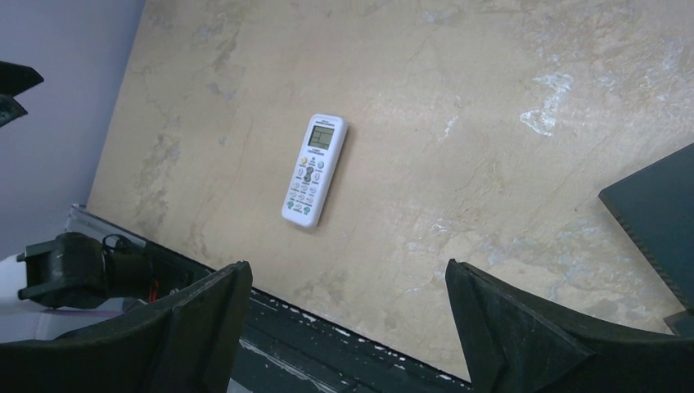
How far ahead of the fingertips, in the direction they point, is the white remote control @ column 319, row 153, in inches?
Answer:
9.4 inches
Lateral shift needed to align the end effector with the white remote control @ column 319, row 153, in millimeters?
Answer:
left: 37 millimeters
